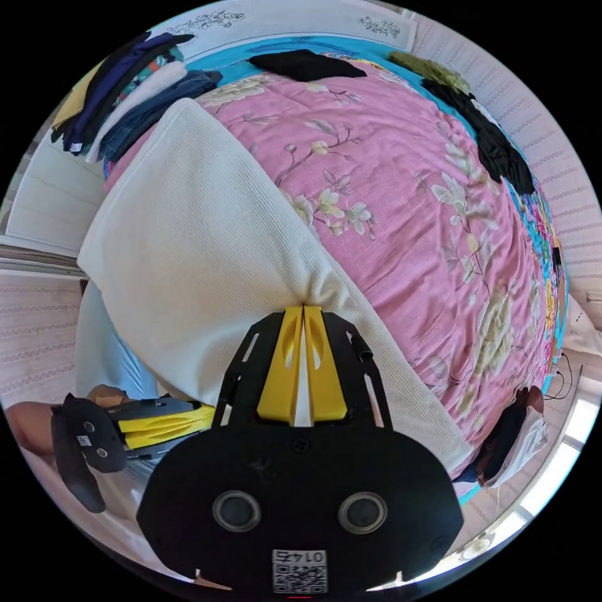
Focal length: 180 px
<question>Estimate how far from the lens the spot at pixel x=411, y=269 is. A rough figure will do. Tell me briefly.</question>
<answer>213 mm from the camera.</answer>
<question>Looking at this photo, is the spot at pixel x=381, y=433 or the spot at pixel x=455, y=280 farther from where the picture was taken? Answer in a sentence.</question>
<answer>That would be the spot at pixel x=455, y=280.</answer>
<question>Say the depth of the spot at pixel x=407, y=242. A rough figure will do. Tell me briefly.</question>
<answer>Roughly 211 mm.</answer>
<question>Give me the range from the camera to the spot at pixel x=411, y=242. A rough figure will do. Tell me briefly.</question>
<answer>212 mm.</answer>
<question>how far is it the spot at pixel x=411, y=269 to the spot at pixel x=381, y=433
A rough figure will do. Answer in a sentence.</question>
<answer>It comes to 231 mm.</answer>
